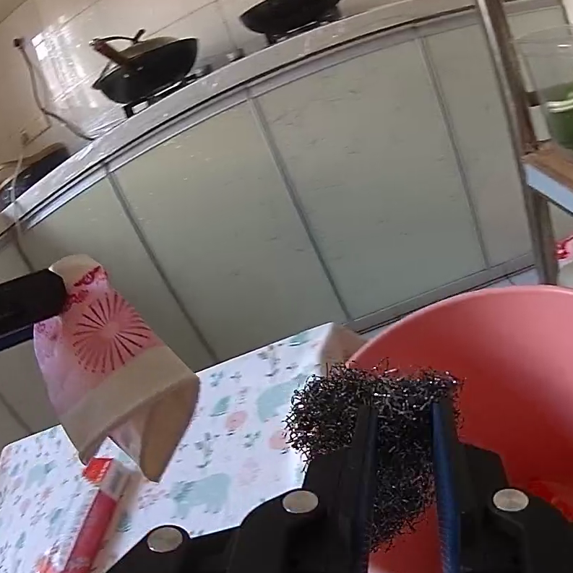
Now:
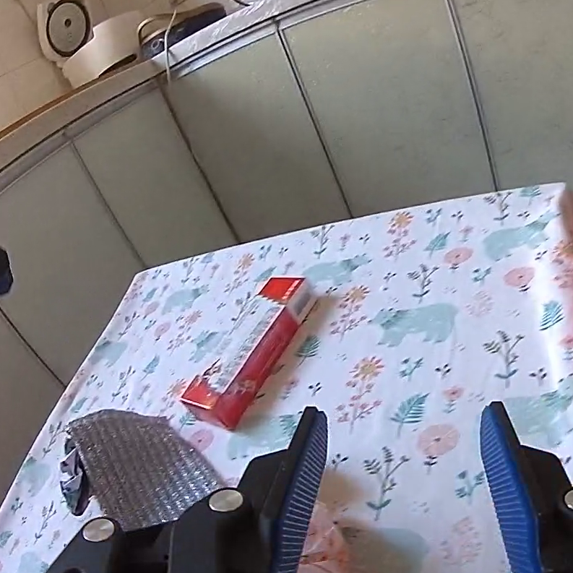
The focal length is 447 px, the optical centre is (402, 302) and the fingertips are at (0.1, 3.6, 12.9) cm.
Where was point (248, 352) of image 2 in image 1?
[76, 533]
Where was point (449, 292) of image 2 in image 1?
[225, 460]
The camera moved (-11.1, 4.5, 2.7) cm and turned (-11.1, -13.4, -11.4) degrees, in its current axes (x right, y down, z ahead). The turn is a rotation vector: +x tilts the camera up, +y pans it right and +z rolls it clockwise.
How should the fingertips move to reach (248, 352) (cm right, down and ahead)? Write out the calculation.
Match in image 1: (76, 533)
Lens distortion: too large to triangulate
Depth: about 30.8 cm
Right of the camera: about -11.2 cm
Down from the camera: about 3.6 cm
Offset = (right, down, depth) - fingertips = (-11.2, 3.6, 30.8) - (0.1, 3.6, 12.9) = (-11.3, 0.0, 17.9) cm
Between the fingers? no
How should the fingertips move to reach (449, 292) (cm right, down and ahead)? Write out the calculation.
Match in image 1: (225, 460)
Lens distortion: too large to triangulate
Depth: about 33.1 cm
Right of the camera = (x - centre x) * depth / focal length = (449 - 402) * 33.1 / 447 = 3.5 cm
Down from the camera = (y - centre y) * depth / focal length = (292 - 302) * 33.1 / 447 = -0.7 cm
Offset = (right, down, depth) - fingertips = (3.5, -0.7, 33.1) - (0.1, 3.6, 12.9) = (3.4, -4.3, 20.2) cm
Between the fingers? no
